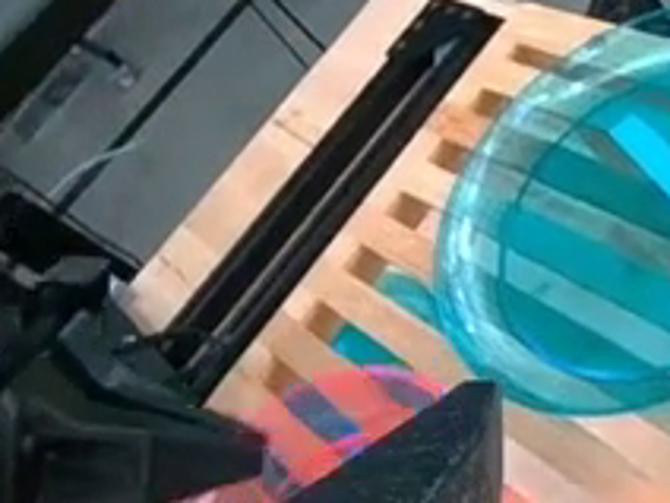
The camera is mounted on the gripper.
* **measured distance point [225, 128] to the teal plate at pixel [655, 245]:** 98.0 inches
* **farthest of point [96, 49] and point [532, 485]:** point [96, 49]
* **the teal plate at pixel [655, 245] depth (from camera):** 12.4 inches
* **viewer distance to point [387, 292]:** 15.6 inches
